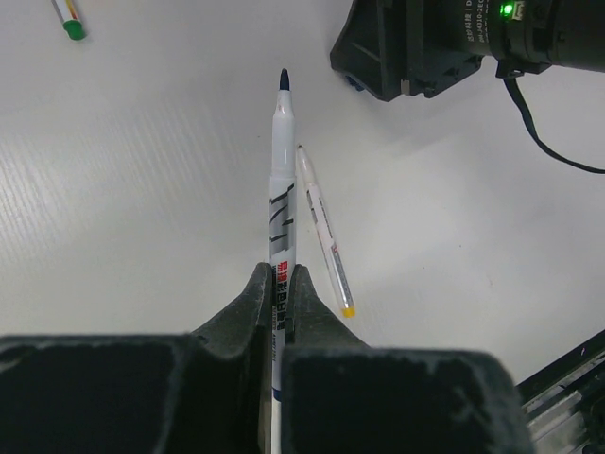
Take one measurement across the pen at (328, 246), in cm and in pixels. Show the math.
True size ≈ 13.0 cm
Opposite edges: (299, 145), (349, 317)
Size in the image = √((349 - 299)² + (317 - 145)²) = 179 px
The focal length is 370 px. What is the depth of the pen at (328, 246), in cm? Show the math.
Distance = focal length · true size / size in the image = 370 · 13.0 / 179 = 26.9 cm
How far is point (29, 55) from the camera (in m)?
0.224
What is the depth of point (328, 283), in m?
0.273
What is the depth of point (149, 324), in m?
0.237
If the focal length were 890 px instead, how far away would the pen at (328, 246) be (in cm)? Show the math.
Distance = focal length · true size / size in the image = 890 · 13.0 / 179 = 64.6 cm
